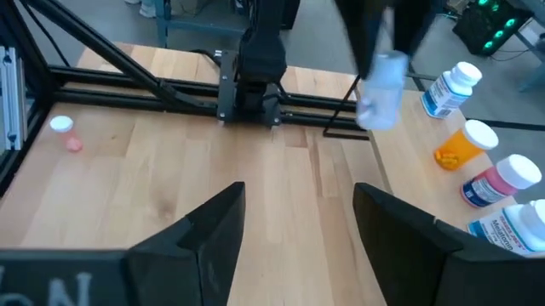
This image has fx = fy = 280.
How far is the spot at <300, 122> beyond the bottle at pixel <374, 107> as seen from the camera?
36.2 cm.
